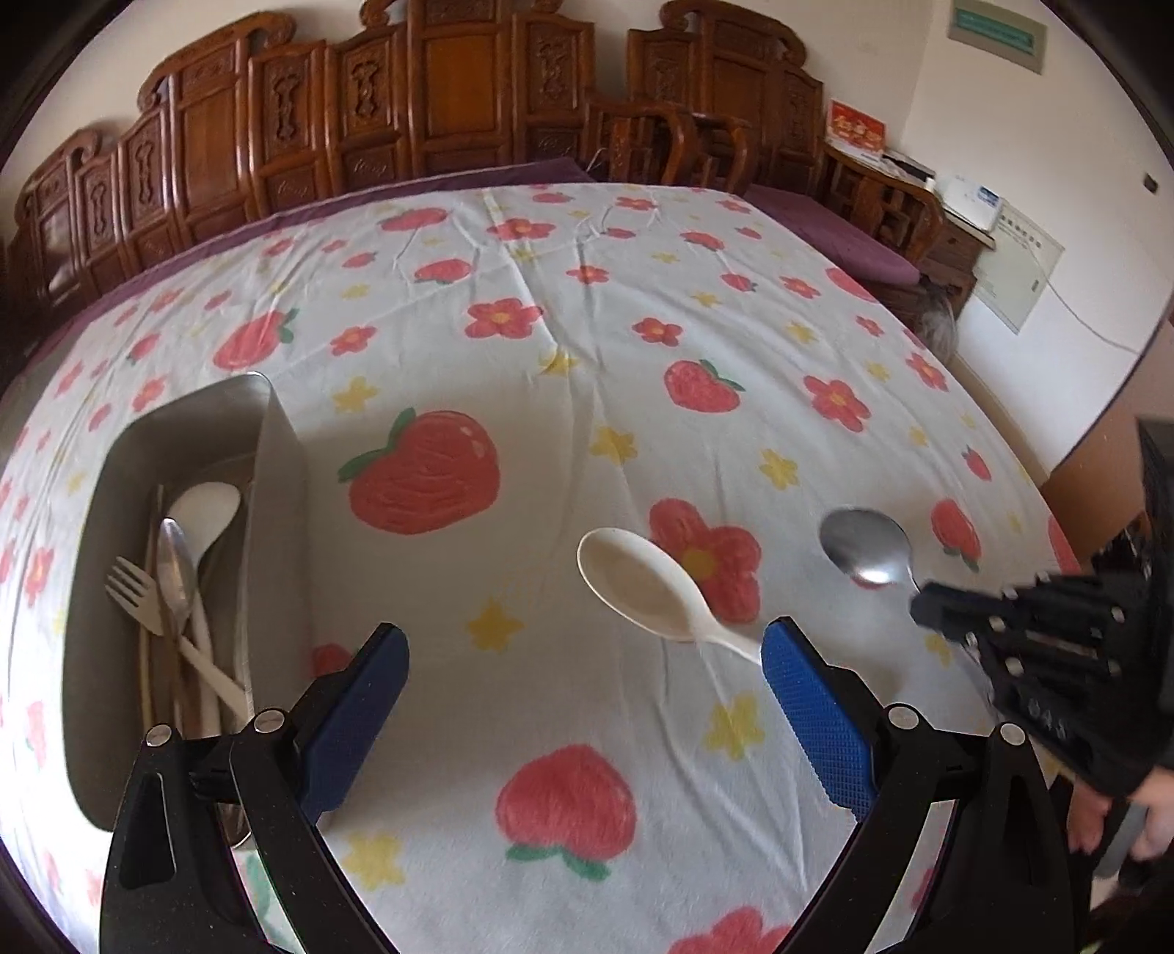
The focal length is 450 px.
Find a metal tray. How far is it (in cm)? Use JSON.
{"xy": [283, 470], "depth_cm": 17.1}
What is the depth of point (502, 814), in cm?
13.1
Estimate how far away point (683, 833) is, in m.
0.131
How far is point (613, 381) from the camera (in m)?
0.265
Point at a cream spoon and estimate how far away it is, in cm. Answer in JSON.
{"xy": [650, 588], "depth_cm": 18.4}
